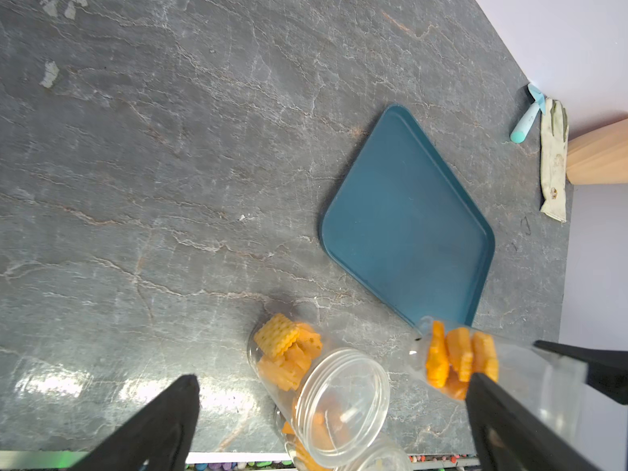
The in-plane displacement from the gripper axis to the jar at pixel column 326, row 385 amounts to 0.1 centimeters to the right and 5.5 centimeters down.
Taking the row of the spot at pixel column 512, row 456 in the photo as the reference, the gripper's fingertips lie above it.
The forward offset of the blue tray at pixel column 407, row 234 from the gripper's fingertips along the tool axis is 26.5 centimeters.
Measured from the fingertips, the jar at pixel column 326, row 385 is 6.9 centimeters away.
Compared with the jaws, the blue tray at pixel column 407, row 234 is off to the right.
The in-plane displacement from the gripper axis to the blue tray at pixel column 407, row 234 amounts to 11.0 centimeters to the right and 7.4 centimeters down.
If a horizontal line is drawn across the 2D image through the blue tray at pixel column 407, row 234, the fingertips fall below it.
